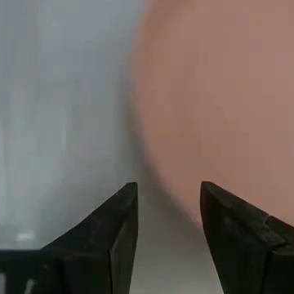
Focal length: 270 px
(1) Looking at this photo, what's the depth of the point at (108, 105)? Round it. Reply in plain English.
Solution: Its depth is about 14 centimetres.
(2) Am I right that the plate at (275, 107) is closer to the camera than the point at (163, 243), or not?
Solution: No
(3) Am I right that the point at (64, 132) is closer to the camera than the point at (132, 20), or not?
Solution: Yes
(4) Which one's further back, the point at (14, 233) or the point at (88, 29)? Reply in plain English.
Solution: It would be the point at (88, 29).
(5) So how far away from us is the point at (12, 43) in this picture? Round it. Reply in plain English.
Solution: About 13 centimetres.
